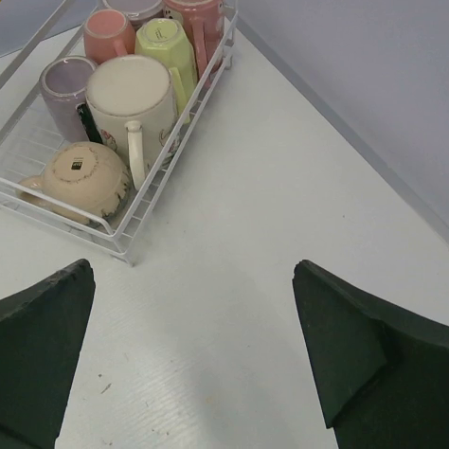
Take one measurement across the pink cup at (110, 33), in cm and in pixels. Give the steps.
Real size ≈ 6.5 cm
Edges: (84, 41), (131, 27)
Size in the image = √((131 - 84)² + (41 - 27)²) = 49 px
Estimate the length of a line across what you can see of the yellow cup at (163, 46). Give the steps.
Real size ≈ 9.9 cm
Edges: (147, 24), (195, 88)
Size in the image = √((195 - 147)² + (88 - 24)²) = 80 px
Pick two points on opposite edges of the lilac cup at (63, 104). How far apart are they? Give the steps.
Real size ≈ 10.1 cm
Edges: (61, 134), (69, 55)
Size in the image = √((69 - 61)² + (134 - 55)²) = 79 px
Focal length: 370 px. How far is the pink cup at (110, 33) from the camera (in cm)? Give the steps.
Depth = focal length × real size / size in the image = 370 × 6.5 / 49 = 49.1 cm
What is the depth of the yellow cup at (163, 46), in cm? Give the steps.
Depth = focal length × real size / size in the image = 370 × 9.9 / 80 = 45.8 cm
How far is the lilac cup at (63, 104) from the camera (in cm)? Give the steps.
Depth = focal length × real size / size in the image = 370 × 10.1 / 79 = 47.3 cm
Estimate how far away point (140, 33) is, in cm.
46.0
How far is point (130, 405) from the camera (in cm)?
41.5
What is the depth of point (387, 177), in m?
0.542
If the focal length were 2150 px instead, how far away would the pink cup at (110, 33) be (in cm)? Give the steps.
Depth = focal length × real size / size in the image = 2150 × 6.5 / 49 = 285.2 cm
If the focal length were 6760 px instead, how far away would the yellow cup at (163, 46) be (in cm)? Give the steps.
Depth = focal length × real size / size in the image = 6760 × 9.9 / 80 = 836.5 cm
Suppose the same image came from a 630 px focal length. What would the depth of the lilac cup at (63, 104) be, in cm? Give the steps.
Depth = focal length × real size / size in the image = 630 × 10.1 / 79 = 80.5 cm
